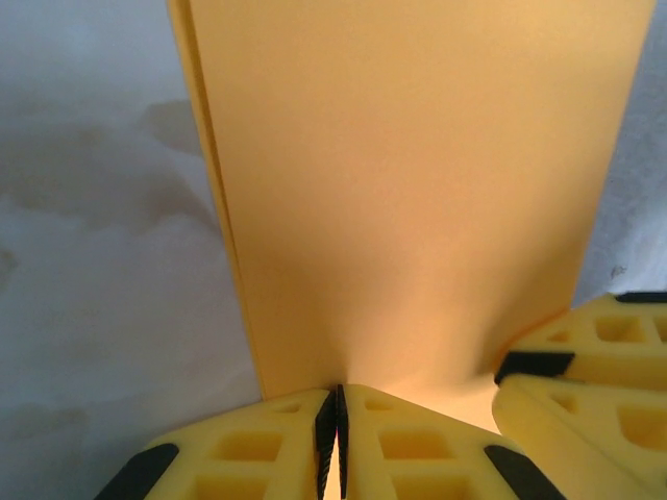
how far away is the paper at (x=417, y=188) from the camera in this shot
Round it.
About 8 cm.
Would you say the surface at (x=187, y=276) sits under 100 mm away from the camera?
Yes.
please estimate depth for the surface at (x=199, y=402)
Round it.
It's about 7 cm away.
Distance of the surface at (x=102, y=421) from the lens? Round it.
About 6 cm from the camera.
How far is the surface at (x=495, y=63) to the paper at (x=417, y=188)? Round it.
About 3 cm apart.
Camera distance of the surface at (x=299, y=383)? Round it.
8 cm or so.
